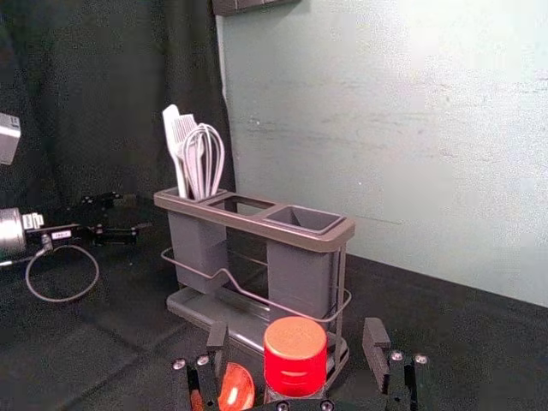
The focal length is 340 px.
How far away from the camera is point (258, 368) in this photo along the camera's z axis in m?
0.352

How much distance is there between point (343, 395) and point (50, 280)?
46.8 cm

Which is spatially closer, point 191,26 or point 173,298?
point 173,298

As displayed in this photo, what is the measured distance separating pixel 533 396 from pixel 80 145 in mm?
952

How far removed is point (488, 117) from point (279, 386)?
70.3 cm

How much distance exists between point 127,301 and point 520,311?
0.520 meters

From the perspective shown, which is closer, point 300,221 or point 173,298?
point 300,221

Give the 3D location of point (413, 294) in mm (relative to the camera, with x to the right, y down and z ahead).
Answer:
(196, 123, 472)

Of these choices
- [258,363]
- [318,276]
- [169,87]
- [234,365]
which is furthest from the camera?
[169,87]

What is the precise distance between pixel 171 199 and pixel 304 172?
599 mm

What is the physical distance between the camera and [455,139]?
69.8 cm

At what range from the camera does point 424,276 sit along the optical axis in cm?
51.2

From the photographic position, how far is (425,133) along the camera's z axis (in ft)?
2.390

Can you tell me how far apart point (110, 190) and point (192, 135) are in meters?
0.662

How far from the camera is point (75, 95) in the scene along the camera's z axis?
0.798m

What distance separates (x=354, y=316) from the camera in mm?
430

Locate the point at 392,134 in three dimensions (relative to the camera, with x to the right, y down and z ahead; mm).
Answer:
(273, -164, 770)

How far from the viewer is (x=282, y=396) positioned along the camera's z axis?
14.9cm

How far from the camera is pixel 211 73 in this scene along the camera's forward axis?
0.959 m

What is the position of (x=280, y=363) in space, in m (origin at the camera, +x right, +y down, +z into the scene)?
(0.003, 0.066, 0.142)

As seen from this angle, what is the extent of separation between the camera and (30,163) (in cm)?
75.3

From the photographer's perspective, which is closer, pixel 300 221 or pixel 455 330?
pixel 300 221

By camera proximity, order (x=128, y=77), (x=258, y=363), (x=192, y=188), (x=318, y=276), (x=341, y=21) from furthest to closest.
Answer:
(x=128, y=77)
(x=341, y=21)
(x=192, y=188)
(x=258, y=363)
(x=318, y=276)
